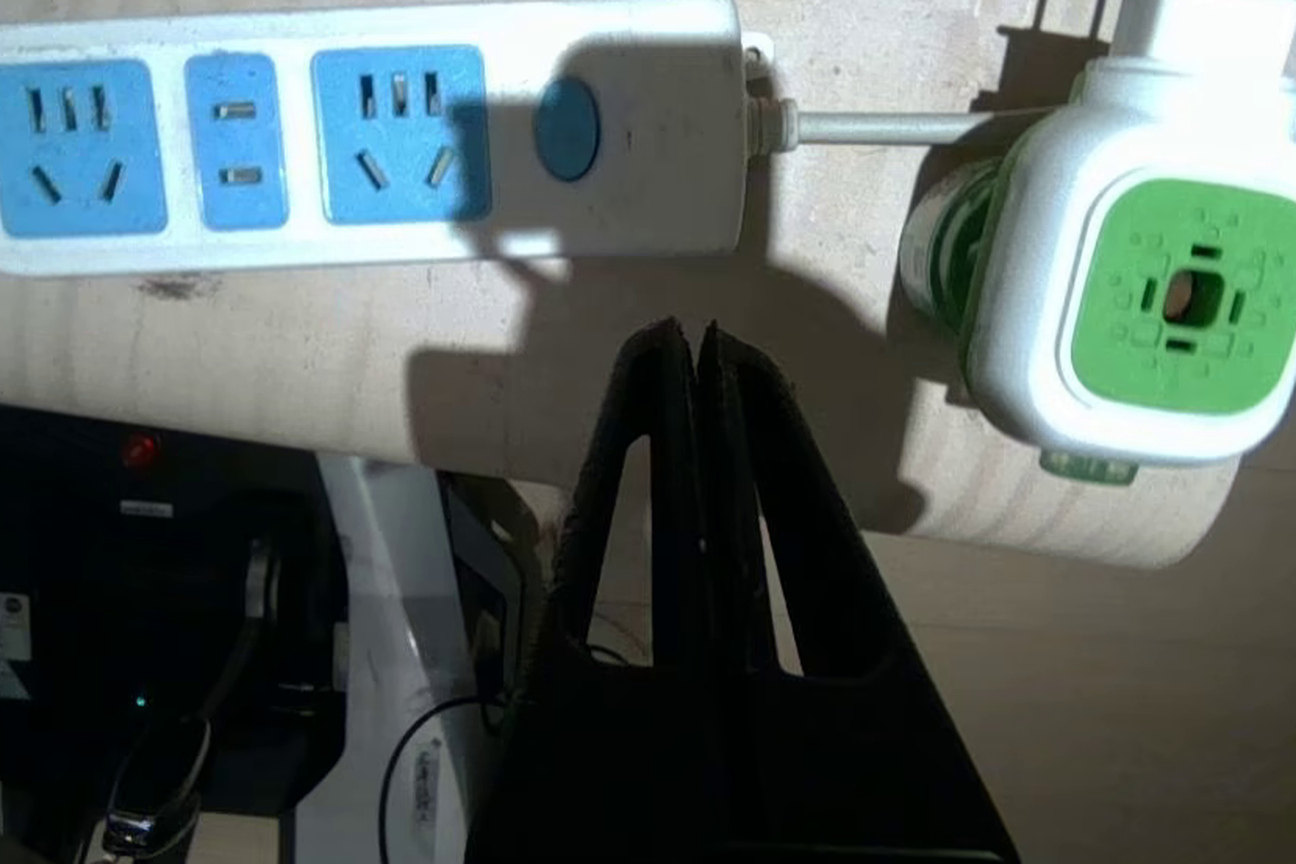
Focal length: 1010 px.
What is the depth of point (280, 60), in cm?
21.0
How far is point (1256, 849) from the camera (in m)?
1.126
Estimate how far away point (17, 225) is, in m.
0.215
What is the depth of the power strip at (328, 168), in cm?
20.9
